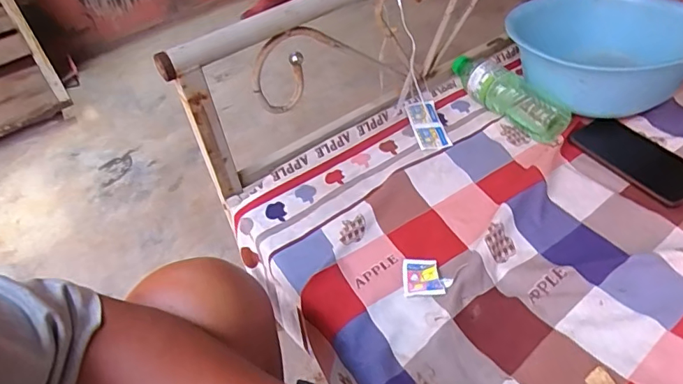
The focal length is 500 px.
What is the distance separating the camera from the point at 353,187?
0.681 m

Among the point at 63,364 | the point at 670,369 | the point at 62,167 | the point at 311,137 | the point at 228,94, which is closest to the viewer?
the point at 63,364

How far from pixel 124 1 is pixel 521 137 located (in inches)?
50.60

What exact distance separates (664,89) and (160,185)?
102.2 centimetres

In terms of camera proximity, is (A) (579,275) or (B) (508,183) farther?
(B) (508,183)

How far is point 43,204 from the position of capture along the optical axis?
1159mm

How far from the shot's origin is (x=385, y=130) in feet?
2.465

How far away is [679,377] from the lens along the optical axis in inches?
18.10

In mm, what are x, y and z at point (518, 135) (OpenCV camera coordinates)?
(254, -81, 717)

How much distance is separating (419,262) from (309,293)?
0.429 feet

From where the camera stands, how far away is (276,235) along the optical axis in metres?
0.631

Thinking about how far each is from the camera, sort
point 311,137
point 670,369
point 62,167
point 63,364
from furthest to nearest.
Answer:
point 62,167 → point 311,137 → point 670,369 → point 63,364

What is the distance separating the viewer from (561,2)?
76.8cm

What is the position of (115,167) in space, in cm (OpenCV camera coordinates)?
(-56.1, -6.0, 124.3)

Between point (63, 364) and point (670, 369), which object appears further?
point (670, 369)

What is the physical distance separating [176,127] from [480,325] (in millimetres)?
1075

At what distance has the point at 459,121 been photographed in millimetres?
763

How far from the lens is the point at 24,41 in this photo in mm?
1199

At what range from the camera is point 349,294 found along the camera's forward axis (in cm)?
56.2

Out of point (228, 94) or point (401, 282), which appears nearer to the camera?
point (401, 282)

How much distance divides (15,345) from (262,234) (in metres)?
0.360

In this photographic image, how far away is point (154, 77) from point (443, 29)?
0.860 meters

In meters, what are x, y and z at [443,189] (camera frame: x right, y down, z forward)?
(0.135, -0.003, 0.666)
